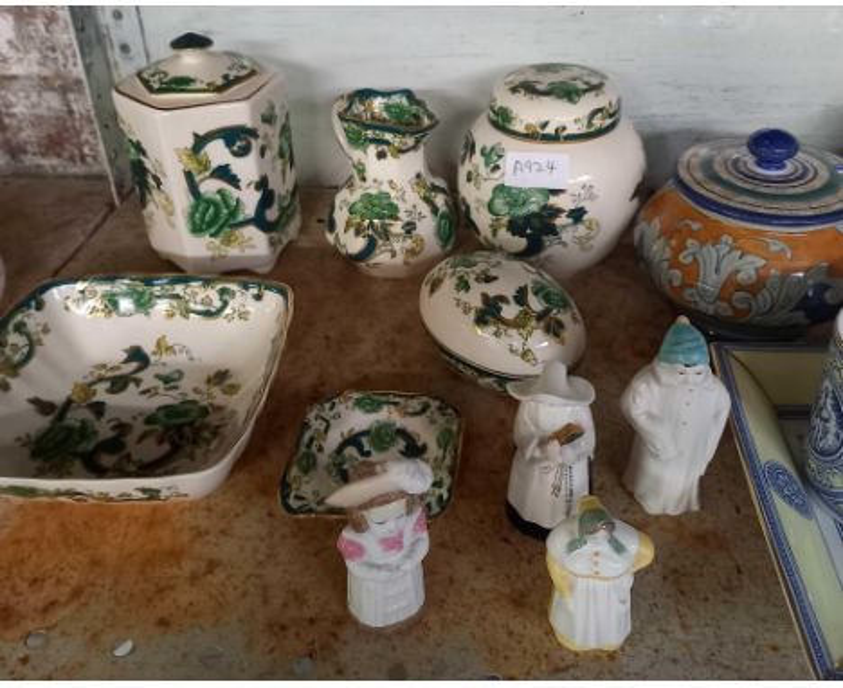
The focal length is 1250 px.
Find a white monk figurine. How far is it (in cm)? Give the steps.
Position in the image: (674, 422)
Endpoints: (661, 512), (687, 319)
Span in pixels = √((687 - 661)² + (512 - 319)²) = 195 px
True span ≈ 9.8 cm
Depth = focal length × true span / span in pixels = 1250 × 9.8 / 195 = 62.8 cm
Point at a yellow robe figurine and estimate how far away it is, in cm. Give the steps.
Position in the image: (593, 577)
Endpoints: (588, 649), (598, 499)
Span in pixels = √((598 - 588)² + (649 - 499)²) = 150 px
True span ≈ 6.9 cm
Depth = focal length × true span / span in pixels = 1250 × 6.9 / 150 = 57.5 cm
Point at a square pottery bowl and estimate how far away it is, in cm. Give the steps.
Position in the image: (371, 440)
Endpoints: (287, 465), (462, 425)
Span in pixels = √((462 - 287)² + (465 - 425)²) = 180 px
True span ≈ 10.3 cm
Depth = focal length × true span / span in pixels = 1250 × 10.3 / 180 = 71.5 cm
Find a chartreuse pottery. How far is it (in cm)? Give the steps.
Position in the image: (211, 157)
Endpoints: (179, 38), (242, 269)
Span in pixels = √((242 - 179)² + (269 - 38)²) = 239 px
True span ≈ 15.4 cm
Depth = focal length × true span / span in pixels = 1250 × 15.4 / 239 = 80.5 cm
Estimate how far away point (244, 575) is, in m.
0.64
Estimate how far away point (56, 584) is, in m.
0.64
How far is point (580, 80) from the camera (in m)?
0.76
